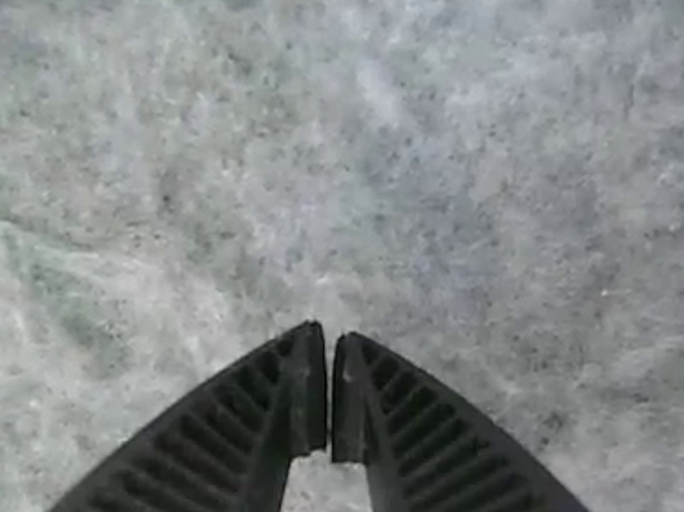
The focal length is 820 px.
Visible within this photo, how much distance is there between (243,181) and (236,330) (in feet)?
0.09

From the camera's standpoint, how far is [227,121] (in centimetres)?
13.1

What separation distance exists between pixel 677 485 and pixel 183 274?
0.10m

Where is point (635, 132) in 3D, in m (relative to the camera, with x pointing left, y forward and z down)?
(-0.049, 0.134, -0.021)

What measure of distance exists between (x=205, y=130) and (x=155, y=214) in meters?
0.02

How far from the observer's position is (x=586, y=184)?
0.14m

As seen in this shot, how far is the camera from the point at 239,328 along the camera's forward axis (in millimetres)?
141

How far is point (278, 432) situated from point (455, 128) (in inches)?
2.22

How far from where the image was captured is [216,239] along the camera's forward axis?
13.7cm

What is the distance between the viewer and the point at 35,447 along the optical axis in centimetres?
14.6

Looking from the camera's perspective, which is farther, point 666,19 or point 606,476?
point 606,476

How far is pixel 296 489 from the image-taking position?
0.491 feet

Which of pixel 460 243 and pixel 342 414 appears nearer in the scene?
pixel 342 414

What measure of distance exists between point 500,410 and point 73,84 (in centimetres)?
9.0

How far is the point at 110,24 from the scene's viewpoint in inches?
5.00

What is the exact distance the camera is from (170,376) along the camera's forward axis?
143 millimetres

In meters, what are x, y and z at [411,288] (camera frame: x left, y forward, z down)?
(-0.012, 0.140, 0.006)

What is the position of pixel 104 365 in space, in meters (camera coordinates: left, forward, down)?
(0.040, 0.143, 0.018)

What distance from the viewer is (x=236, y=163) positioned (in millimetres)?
133

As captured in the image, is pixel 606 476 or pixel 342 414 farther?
pixel 606 476

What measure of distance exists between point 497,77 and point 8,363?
0.09 meters
